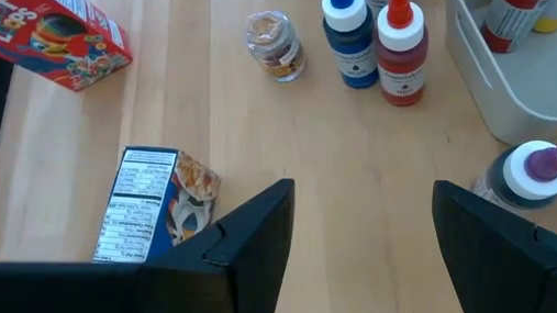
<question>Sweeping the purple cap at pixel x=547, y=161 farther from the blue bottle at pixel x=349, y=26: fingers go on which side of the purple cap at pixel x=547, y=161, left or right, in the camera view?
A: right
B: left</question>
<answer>B</answer>
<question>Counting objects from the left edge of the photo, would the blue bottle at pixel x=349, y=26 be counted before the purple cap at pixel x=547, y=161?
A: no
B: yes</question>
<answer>B</answer>
